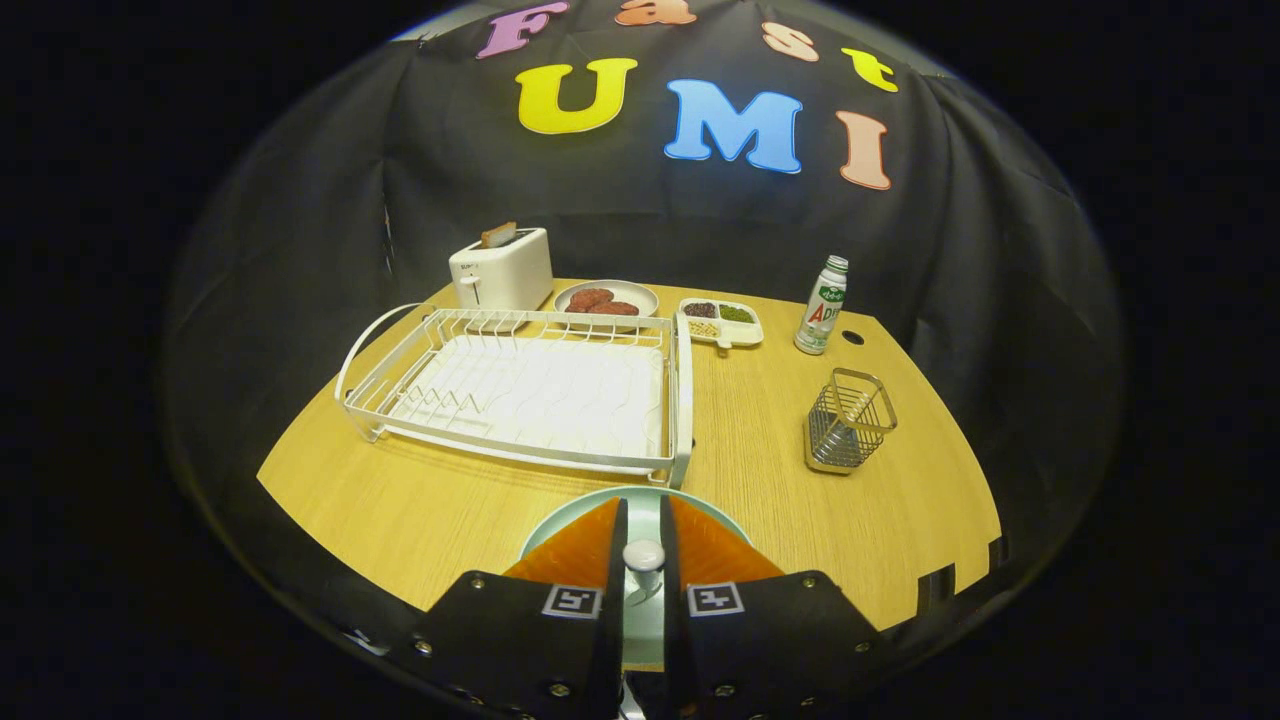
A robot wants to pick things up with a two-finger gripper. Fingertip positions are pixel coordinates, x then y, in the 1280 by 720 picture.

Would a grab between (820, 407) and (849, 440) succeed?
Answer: No

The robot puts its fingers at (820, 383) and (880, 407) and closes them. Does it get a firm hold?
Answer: Yes

